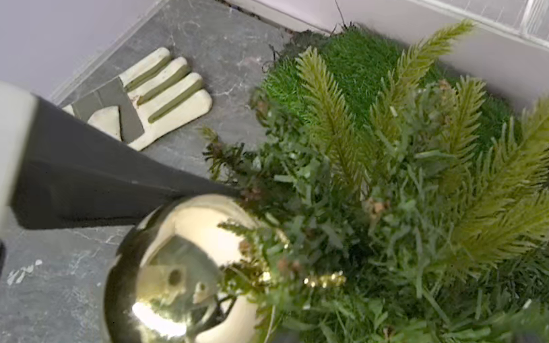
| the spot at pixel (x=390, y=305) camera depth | 15.9 cm |
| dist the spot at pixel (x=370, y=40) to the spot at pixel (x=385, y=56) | 3.5 cm |
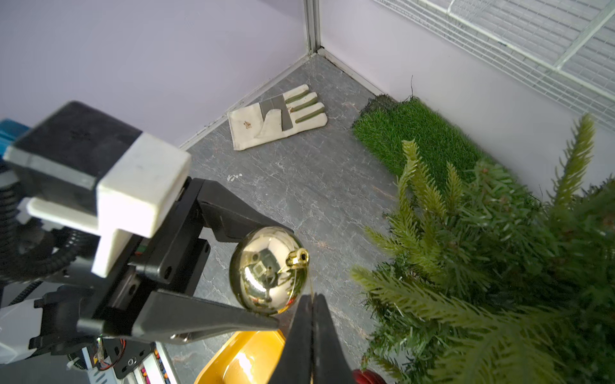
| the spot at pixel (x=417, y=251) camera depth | 21.0 cm |
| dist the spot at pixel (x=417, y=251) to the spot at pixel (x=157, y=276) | 21.3 cm |
